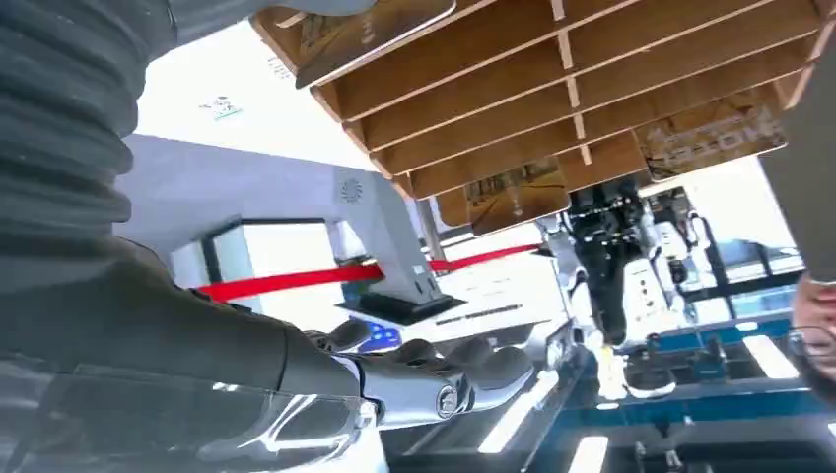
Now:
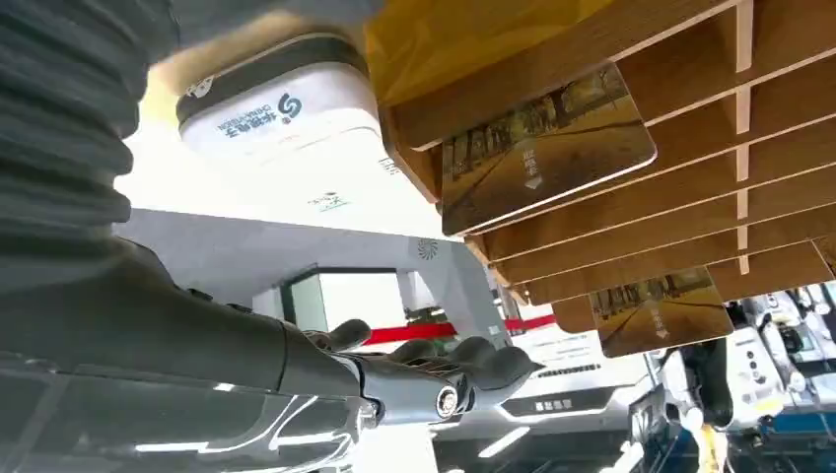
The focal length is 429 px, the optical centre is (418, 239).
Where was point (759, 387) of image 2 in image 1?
[648, 310]
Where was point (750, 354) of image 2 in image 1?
[643, 282]
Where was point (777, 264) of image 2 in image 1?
[613, 155]
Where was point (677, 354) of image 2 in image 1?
[584, 285]
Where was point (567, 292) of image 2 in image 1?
[445, 184]
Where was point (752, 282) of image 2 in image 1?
[594, 171]
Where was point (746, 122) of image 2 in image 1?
[563, 10]
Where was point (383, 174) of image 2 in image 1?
[274, 79]
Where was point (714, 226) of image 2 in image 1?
[554, 114]
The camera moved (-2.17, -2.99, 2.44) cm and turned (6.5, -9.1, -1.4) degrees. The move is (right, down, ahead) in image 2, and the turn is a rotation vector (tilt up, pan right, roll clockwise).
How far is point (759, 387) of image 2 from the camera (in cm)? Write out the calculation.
In image 1: (648, 310)
Lens distortion: small
With the camera's turn undone = (648, 310) rotated by (-6.5, 9.1, 1.4) degrees = (751, 379)
Disparity in x = 751 − 759 = -8 px, too small to triangulate
Depth by eye ≈ 169.3 cm
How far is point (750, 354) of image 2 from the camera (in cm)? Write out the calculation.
In image 1: (643, 282)
Lens distortion: small
With the camera's turn undone = (643, 282) rotated by (-6.5, 9.1, 1.4) degrees = (743, 347)
Disparity in x = 743 − 750 = -7 px, too small to triangulate
Depth by eye ≈ 173.2 cm
